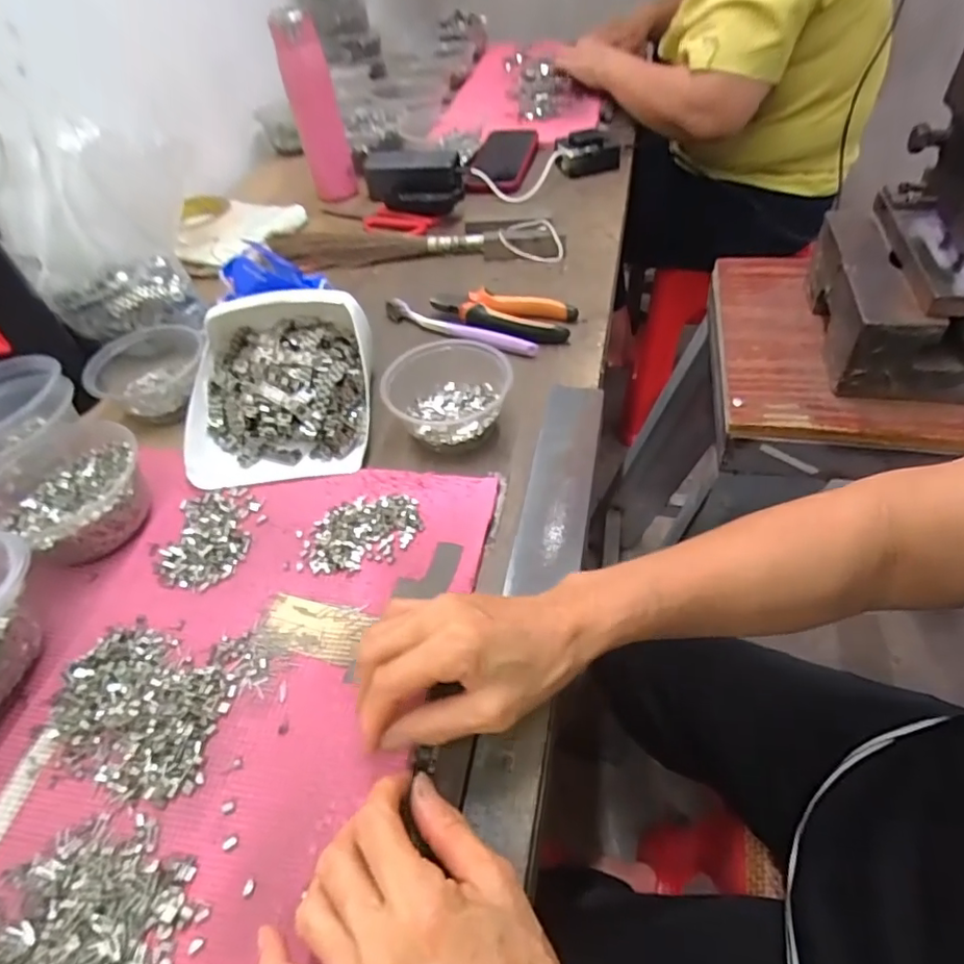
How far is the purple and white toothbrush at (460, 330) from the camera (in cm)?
61.3
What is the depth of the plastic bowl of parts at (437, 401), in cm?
51.7
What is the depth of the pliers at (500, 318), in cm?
61.3
